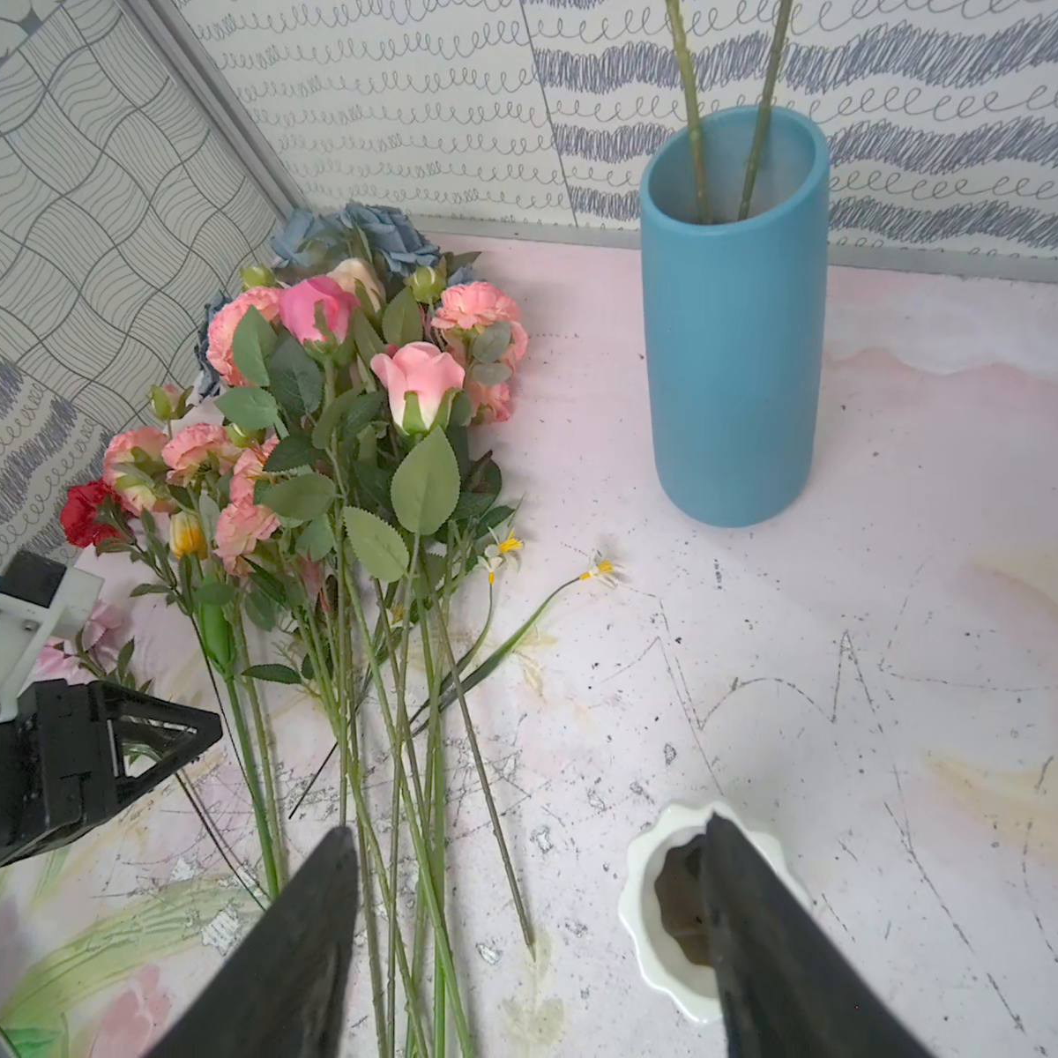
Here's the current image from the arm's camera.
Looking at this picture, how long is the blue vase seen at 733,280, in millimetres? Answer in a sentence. The real-world length of the blue vase seen at 733,280 comes to approximately 211 mm.
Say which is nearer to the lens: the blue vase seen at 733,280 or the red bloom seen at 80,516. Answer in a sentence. Measured from the camera, the closer of the blue vase seen at 733,280 and the red bloom seen at 80,516 is the blue vase.
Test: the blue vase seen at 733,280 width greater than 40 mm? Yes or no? Yes
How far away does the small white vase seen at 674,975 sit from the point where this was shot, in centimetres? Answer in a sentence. The range from the camera to the small white vase seen at 674,975 is 16.3 cm.
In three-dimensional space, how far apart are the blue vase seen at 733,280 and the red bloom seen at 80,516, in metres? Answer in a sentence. A straight line from the blue vase seen at 733,280 to the red bloom seen at 80,516 would be 0.579 m long.
